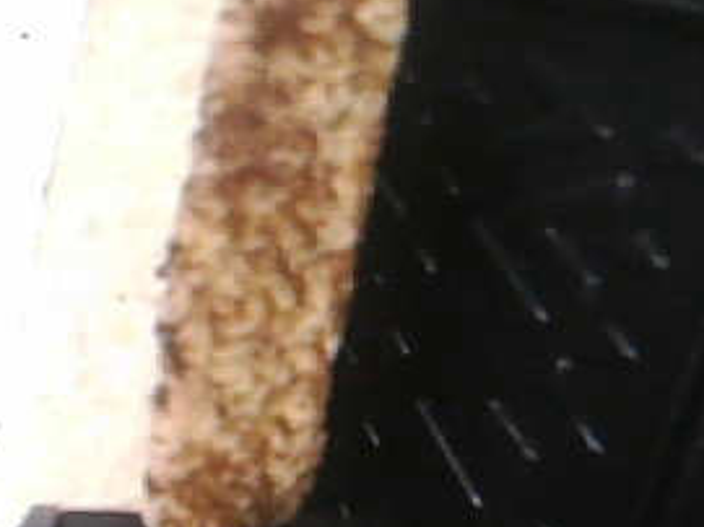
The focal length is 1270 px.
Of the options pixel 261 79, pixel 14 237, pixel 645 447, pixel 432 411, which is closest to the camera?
pixel 261 79

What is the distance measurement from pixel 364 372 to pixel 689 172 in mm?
57

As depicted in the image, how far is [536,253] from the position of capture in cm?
17.0

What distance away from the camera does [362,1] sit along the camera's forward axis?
0.339ft

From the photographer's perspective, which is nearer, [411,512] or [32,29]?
[411,512]

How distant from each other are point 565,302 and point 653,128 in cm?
2.4

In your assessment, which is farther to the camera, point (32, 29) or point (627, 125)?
point (32, 29)

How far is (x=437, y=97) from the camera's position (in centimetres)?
18.5

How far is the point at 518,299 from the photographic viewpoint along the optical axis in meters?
0.171

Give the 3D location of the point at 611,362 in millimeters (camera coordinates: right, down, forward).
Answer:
(31, 12, 160)

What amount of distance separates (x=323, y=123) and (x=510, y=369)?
0.075 meters

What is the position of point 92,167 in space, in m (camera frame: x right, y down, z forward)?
(-0.035, -0.013, 0.170)

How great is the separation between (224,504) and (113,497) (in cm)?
2.7

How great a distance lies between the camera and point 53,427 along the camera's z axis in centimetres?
14.9

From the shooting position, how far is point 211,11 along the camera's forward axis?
157mm

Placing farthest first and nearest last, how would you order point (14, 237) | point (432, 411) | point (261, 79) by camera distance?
point (14, 237)
point (432, 411)
point (261, 79)

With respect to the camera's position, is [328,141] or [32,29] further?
[32,29]

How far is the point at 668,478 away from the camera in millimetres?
152

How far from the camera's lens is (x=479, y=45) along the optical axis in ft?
0.592

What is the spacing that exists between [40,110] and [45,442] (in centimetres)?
23.9

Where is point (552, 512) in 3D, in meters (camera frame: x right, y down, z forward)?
(0.025, 0.032, 0.164)

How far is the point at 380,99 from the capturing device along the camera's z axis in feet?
0.346

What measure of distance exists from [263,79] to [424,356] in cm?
8.6
